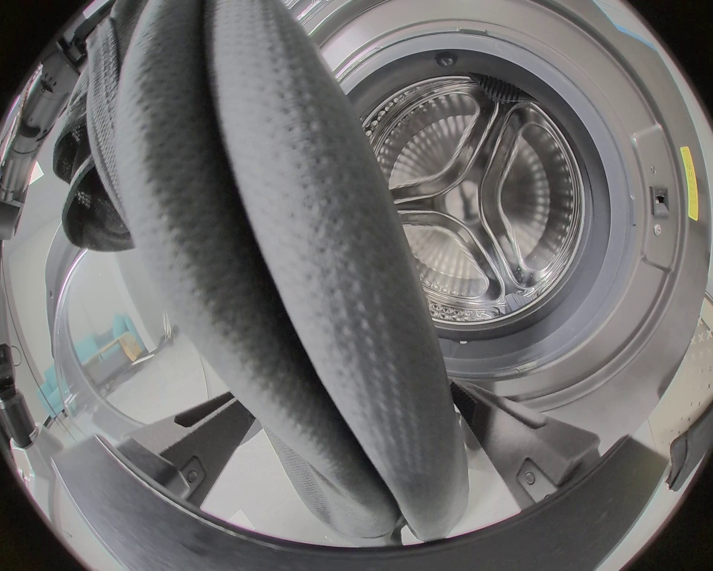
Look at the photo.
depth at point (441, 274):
18.2 inches.
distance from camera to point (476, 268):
16.1 inches.
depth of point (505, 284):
15.0 inches.
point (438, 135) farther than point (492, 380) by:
6.8 inches.
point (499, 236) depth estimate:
13.6 inches.
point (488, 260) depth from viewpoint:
15.1 inches.
